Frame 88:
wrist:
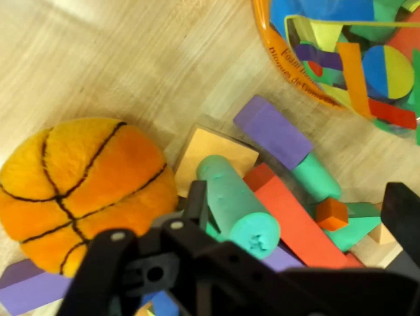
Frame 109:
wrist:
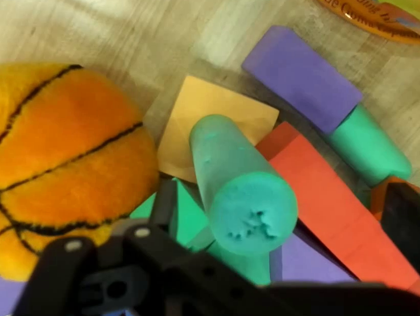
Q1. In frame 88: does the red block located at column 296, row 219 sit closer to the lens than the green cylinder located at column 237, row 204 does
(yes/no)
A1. no

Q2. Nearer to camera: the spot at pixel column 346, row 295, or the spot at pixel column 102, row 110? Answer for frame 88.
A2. spot at pixel column 346, row 295

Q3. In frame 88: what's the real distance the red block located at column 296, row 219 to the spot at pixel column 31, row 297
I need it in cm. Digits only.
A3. 27.5

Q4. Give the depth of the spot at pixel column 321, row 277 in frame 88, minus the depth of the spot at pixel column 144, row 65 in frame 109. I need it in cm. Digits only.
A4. -19.4

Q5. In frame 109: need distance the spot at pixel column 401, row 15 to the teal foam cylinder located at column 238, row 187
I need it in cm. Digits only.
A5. 15.5

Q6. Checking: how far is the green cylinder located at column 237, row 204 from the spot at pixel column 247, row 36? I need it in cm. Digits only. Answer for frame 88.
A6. 18.2

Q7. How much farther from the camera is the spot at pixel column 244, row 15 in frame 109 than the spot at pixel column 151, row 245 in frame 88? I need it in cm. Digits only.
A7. 16.6

